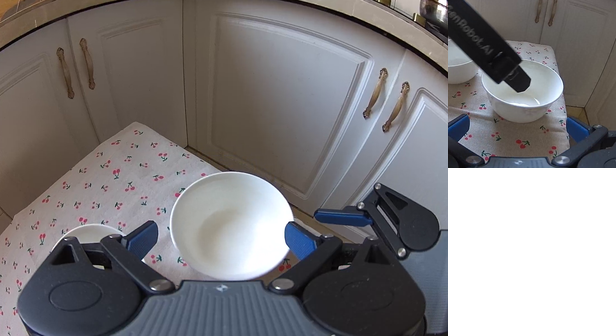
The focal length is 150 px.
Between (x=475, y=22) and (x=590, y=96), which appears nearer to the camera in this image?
(x=475, y=22)

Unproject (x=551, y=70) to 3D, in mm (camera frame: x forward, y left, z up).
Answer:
(229, -30, 21)

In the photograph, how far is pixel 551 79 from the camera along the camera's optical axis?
0.731ft

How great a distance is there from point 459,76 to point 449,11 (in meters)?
0.184

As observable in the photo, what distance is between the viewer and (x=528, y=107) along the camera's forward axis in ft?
0.522

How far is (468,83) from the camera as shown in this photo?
0.255m

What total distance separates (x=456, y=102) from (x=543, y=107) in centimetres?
13.6

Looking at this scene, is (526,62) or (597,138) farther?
(526,62)

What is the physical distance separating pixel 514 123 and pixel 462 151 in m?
0.144

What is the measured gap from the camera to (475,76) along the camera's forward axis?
0.276m

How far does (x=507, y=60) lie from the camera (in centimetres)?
8.4

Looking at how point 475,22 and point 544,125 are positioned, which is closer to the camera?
point 475,22

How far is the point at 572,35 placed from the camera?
0.658 m

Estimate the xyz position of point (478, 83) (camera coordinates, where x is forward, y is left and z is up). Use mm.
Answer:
(260, 96, 1)

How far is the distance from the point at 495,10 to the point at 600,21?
19.18 inches

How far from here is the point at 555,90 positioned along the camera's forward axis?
0.668 ft

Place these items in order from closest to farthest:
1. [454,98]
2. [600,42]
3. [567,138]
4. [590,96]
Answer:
[567,138]
[454,98]
[600,42]
[590,96]

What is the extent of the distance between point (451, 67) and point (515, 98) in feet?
0.372

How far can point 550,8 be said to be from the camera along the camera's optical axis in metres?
0.587

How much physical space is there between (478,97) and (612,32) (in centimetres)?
69.2

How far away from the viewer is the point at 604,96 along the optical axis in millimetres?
729

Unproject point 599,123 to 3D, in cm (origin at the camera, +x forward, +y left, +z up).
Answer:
(73.5, -36.7, -21.3)

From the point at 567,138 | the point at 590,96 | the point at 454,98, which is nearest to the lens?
the point at 567,138
